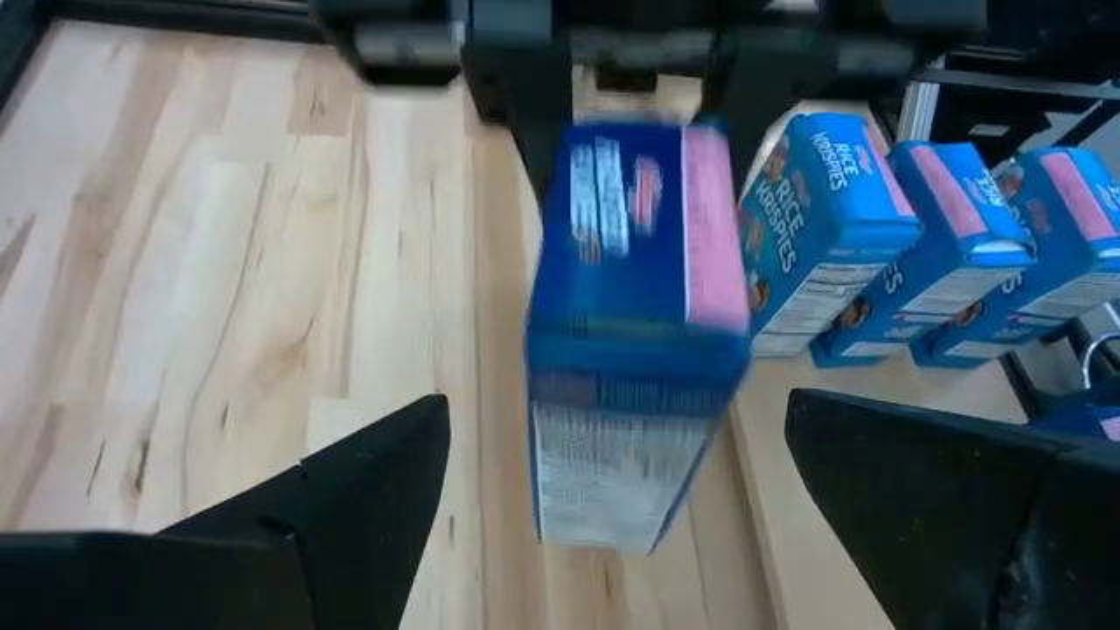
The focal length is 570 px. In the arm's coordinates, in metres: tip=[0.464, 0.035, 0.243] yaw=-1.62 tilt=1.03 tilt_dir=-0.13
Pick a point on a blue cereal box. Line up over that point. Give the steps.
Blue cereal box: pixel (639, 314)
Where the gripper would land: (617, 418)
Error right in the picture ≈ 0.000 m
Error up in the picture ≈ 0.009 m
Picture right, in the arm's axes = (cos(yaw), sin(yaw)) = (cos(-1.62), sin(-1.62)) = (-0.049, -0.999)
Picture up, in the arm's axes = (-sin(yaw), cos(yaw)) = (0.999, -0.049)
Move = error right * picture right + error up * picture up = 0.000 * (-0.049, -0.999) + 0.009 * (0.999, -0.049) = (0.009, 0.000) m
New position = tip + move = (0.464, 0.035) + (0.009, 0.000) = (0.473, 0.035) m
Length of the move = sqrt(0.009^2 + 0.000^2) = 0.009 m
Lined up before moving (within 0.02 m)? 0.009 < 0.02, so yes
